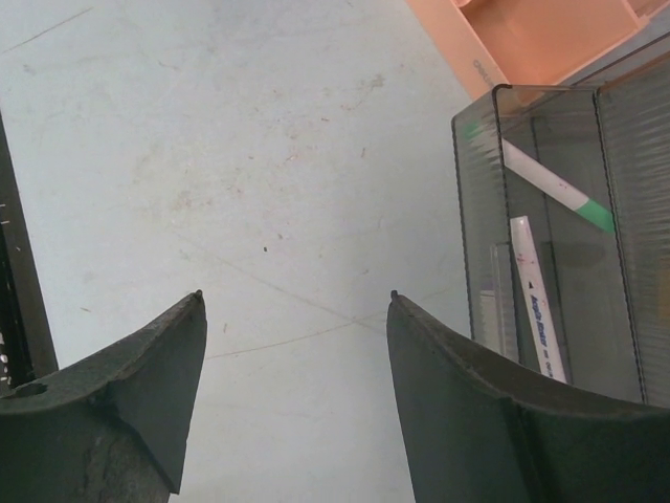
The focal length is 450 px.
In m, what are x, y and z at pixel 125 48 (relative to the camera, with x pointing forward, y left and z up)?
(0.306, 0.148, 0.143)

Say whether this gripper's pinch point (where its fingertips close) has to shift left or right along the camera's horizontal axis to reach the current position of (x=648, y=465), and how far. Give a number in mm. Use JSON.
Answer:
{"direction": "right", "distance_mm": 43}

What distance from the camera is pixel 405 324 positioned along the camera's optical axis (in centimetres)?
12.4

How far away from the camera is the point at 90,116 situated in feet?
0.98

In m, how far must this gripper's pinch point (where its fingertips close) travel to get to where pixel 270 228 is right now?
0.18

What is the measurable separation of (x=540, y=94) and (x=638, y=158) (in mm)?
62

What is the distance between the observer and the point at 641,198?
240 mm

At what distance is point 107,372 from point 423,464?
0.07 metres

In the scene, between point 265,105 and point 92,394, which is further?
point 265,105

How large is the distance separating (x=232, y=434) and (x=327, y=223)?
0.540 feet

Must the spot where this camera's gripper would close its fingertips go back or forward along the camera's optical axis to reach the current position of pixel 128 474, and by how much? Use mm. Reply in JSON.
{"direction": "back", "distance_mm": 72}

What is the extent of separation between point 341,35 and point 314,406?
0.908ft

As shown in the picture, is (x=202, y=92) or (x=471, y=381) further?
(x=202, y=92)

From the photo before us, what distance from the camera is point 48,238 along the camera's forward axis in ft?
0.95

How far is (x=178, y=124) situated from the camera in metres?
0.31

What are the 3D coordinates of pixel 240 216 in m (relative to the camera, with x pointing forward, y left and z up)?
(0.320, 0.069, 0.025)

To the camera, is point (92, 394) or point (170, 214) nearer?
point (92, 394)

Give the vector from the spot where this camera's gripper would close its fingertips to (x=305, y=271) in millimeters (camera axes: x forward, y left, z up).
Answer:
(180, 9, 2)

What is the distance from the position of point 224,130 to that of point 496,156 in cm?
18.4

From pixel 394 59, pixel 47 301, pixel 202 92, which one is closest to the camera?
pixel 47 301

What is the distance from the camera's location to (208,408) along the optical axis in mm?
311

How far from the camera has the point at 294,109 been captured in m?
0.33

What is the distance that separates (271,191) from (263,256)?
4.7 cm

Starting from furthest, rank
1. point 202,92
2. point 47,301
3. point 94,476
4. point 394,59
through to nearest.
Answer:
point 394,59
point 202,92
point 47,301
point 94,476

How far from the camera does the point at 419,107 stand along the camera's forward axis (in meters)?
0.35

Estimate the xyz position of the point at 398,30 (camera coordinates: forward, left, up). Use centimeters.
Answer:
(35.2, -4.8, 17.1)

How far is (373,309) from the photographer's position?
0.34 m
